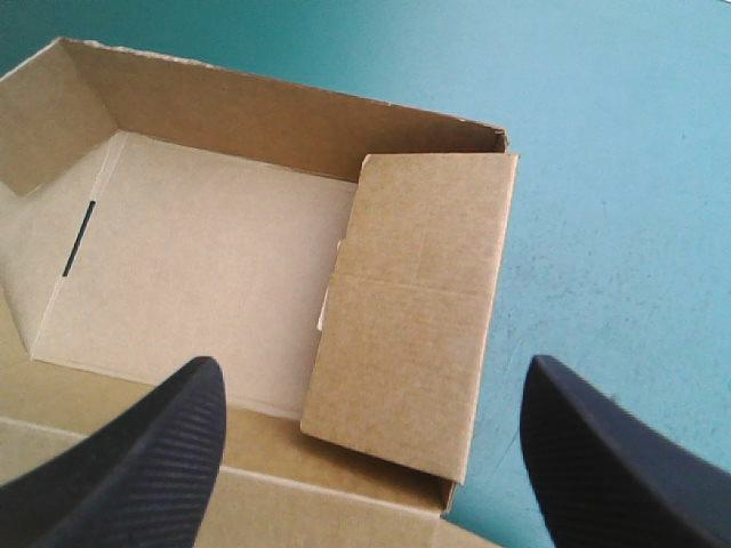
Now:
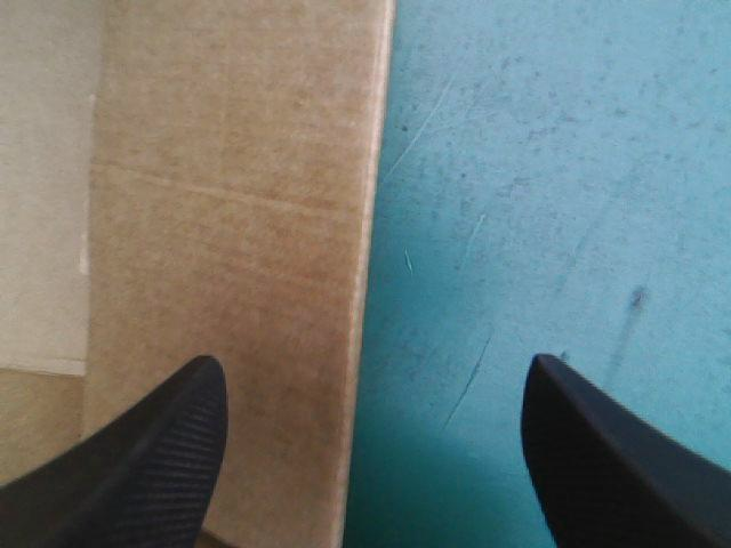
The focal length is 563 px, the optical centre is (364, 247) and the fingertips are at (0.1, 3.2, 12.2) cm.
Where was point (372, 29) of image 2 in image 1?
[500, 224]
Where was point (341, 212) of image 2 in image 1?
[480, 296]
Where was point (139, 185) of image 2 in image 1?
[364, 284]
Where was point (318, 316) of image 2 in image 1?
[465, 342]
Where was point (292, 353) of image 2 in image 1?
[450, 359]
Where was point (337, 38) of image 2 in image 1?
[482, 226]
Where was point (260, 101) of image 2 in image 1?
[441, 248]
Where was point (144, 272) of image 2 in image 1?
[361, 326]
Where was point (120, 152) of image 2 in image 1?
[354, 268]
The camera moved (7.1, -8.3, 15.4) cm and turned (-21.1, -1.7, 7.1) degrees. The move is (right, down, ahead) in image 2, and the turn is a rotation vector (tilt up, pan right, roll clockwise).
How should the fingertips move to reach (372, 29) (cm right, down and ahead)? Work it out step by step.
Same point in image 1: (500, 224)
Lens distortion: small
With the camera's turn undone = (500, 224) rotated by (21.1, 1.7, -7.1) degrees = (514, -18)
Parallax in x = 514 - 372 = 142 px
Pixels from centre = 514 - 364 = 150 px
Depth = (focal length · move right - pixels from centre · move ahead) / parallax = (563 · 7.1 - 150 · 15.4) / 142 = (3997.3 - 2310) / 142 = 1687.3 / 142 = 11.9 cm
Right of the camera = (x - centre x) · depth / focal length = (372 - 364) · 11.9 / 563 = 0.2 cm
Down from the camera = (y - centre y) · depth / focal length = (29 - 247) · 11.9 / 563 = -4.6 cm
Offset = (right, down, depth) - fingertips = (0.2, -4.6, 11.9) - (0.1, 3.2, 12.2) = (0.1, -7.8, -0.3) cm
Between the fingers? no
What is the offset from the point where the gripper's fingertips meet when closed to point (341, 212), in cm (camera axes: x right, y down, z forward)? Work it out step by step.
Same point in image 1: (480, 296)
Lens distortion: small
With the camera's turn undone = (480, 296) rotated by (21.1, 1.7, -7.1) degrees = (495, 67)
Parallax in x = 495 - 341 = 154 px
Pixels from centre = 495 - 364 = 131 px
Depth = (focal length · move right - pixels from centre · move ahead) / parallax = (563 · 7.1 - 131 · 15.4) / 154 = (3997.3 - 2017.4) / 154 = 1979.9 / 154 = 12.9 cm
Right of the camera = (x - centre x) · depth / focal length = (341 - 364) · 12.9 / 563 = -0.5 cm
Down from the camera = (y - centre y) · depth / focal length = (212 - 247) · 12.9 / 563 = -0.8 cm
Offset = (right, down, depth) - fingertips = (-0.5, -0.8, 12.9) - (0.1, 3.2, 12.2) = (-0.6, -4.0, 0.7) cm
Between the fingers? no
